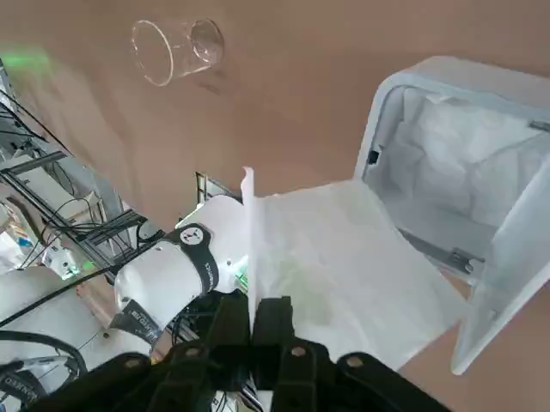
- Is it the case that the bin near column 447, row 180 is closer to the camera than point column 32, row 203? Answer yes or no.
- yes
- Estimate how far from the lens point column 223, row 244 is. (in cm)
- 55.9cm or so.
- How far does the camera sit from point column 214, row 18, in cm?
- Close to 45.4cm.
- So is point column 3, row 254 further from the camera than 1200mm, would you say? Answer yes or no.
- yes
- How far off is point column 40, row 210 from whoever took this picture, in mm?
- Roughly 1646mm.
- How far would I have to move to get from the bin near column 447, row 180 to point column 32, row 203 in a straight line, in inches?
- Roughly 77.1in in a straight line.
